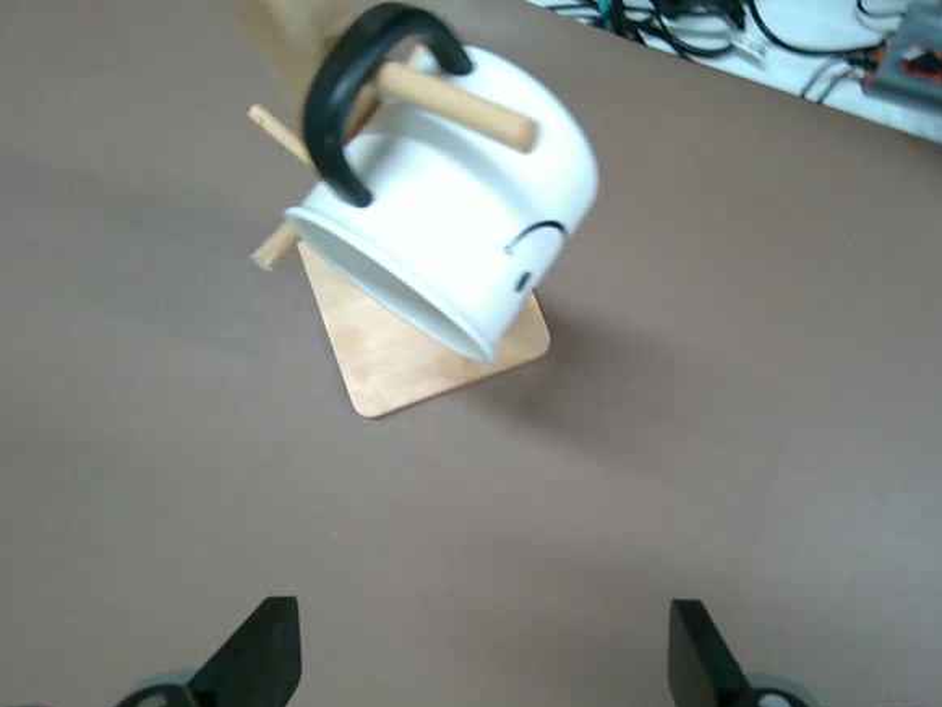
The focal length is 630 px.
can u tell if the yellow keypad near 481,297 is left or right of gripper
no yellow keypad visible
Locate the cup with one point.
456,213
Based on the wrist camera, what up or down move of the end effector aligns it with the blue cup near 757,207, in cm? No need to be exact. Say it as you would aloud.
not in this picture
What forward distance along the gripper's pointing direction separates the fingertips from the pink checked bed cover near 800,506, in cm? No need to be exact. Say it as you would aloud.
not in the image
